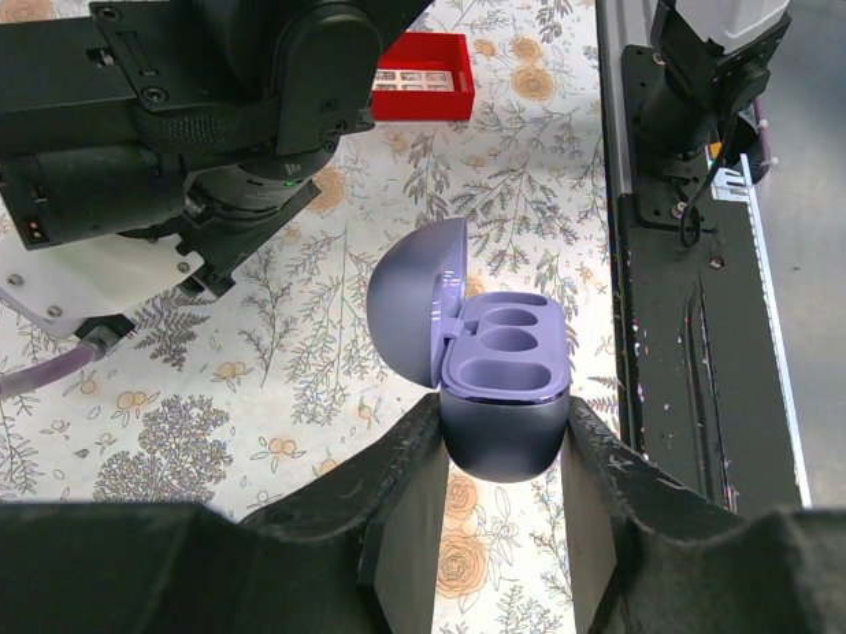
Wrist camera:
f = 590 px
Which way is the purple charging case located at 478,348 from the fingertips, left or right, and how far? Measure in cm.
0.5 centimetres left

